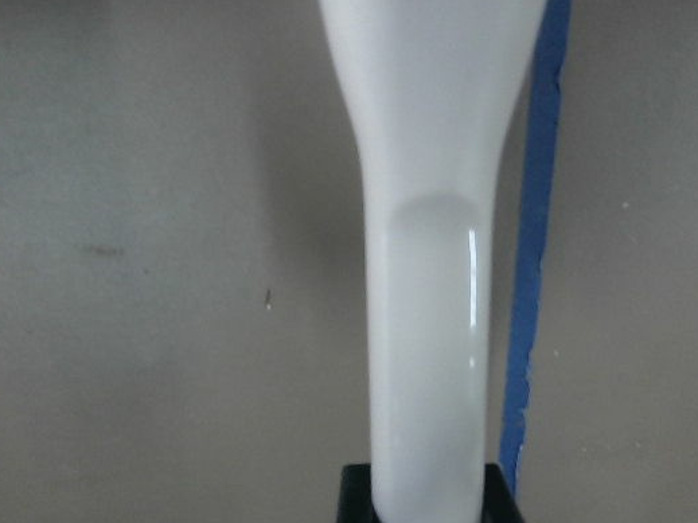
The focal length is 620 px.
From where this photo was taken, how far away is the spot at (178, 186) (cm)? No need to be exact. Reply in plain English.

The spot at (178, 186) appears at a camera distance of 17 centimeters.

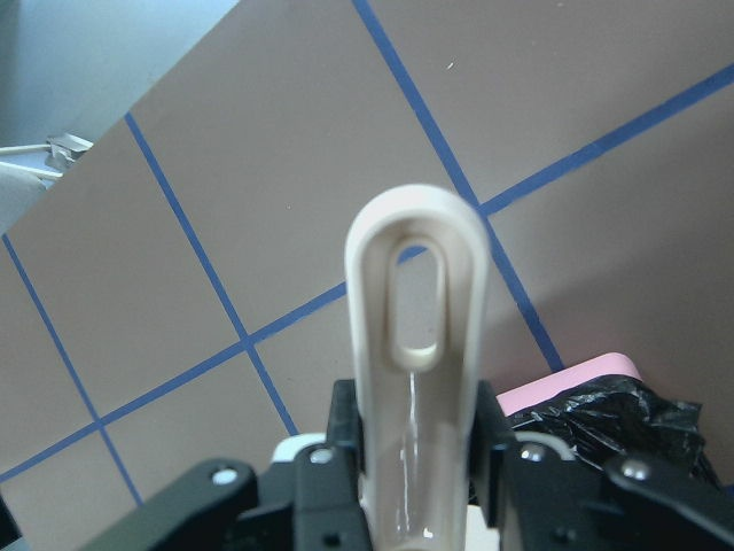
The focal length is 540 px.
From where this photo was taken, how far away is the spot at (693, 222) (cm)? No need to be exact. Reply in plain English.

The spot at (693, 222) appears at a camera distance of 33 centimeters.

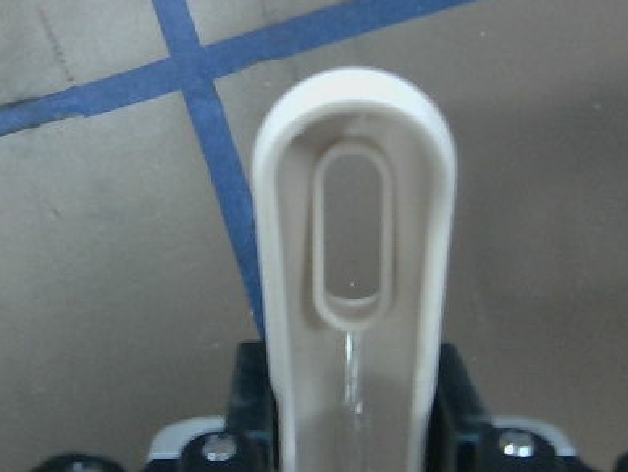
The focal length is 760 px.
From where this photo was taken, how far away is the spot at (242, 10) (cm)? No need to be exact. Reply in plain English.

The spot at (242, 10) appears at a camera distance of 22 centimeters.

